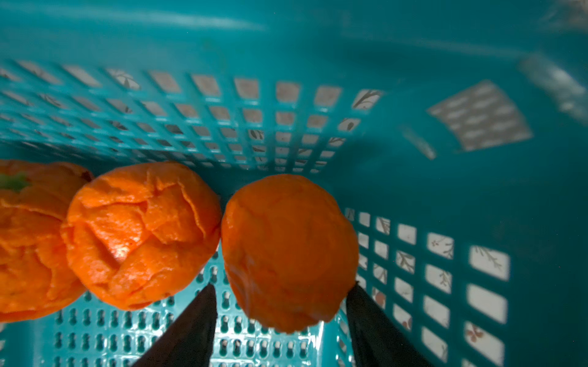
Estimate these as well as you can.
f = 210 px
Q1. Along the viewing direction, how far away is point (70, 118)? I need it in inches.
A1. 3.5 in

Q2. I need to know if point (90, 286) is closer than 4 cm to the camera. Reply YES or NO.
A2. NO

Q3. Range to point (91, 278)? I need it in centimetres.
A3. 8.7 cm

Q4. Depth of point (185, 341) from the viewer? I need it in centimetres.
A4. 6.5 cm

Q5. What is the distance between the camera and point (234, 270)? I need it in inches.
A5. 3.4 in

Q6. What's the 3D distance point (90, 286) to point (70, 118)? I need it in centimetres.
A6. 6.9 cm

